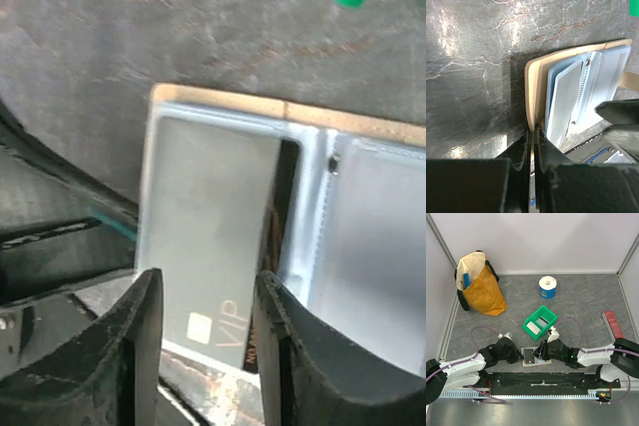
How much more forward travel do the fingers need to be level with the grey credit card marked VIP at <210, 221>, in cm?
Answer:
3.5 cm
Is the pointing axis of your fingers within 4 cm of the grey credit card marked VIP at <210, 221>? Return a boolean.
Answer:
true
